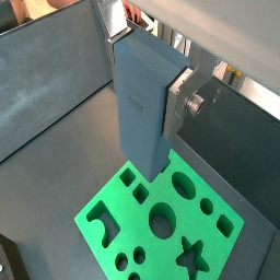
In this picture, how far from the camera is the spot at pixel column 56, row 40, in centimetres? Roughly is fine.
Approximately 50 centimetres
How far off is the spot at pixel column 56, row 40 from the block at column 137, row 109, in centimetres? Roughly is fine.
Approximately 48 centimetres
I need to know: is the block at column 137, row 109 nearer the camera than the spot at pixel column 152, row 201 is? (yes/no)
Yes
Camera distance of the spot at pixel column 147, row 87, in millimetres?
Approximately 116 millimetres
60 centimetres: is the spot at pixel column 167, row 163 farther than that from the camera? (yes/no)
No
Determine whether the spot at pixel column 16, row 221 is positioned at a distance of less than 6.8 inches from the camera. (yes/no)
No
